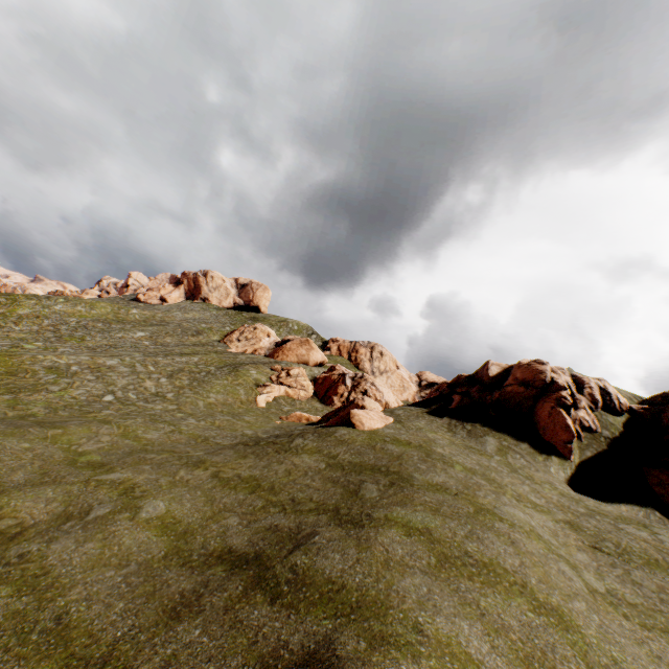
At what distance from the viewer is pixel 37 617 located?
675 cm

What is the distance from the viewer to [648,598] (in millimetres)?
9078

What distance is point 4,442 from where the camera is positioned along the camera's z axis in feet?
48.8

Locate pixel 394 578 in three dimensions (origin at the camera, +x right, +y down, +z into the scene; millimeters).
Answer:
(1335, 5421, 7430)

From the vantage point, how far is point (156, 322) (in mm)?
66812

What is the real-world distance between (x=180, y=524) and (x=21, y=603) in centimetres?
385

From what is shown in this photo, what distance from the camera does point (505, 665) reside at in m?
5.82

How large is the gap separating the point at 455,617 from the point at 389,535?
253cm

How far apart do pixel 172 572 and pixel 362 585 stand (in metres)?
4.73

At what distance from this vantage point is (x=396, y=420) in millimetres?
20891

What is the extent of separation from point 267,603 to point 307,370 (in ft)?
145

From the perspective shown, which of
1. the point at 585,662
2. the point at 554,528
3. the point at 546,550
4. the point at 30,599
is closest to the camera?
the point at 585,662

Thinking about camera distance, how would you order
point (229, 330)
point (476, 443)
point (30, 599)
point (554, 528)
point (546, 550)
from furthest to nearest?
point (229, 330), point (476, 443), point (554, 528), point (546, 550), point (30, 599)

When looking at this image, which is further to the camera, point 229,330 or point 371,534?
point 229,330

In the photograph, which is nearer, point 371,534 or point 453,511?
point 371,534

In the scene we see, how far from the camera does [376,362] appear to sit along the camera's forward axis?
74.9m

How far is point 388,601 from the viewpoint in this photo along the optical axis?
6.77 meters

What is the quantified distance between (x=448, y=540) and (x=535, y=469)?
10456 millimetres

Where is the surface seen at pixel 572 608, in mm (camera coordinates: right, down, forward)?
(5446, 6284, 7660)

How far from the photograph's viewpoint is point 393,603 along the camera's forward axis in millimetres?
6711

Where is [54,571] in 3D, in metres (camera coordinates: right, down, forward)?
(-6.75, 5.72, 8.08)

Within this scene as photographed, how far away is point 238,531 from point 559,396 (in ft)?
62.2

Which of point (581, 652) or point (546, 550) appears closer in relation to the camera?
point (581, 652)
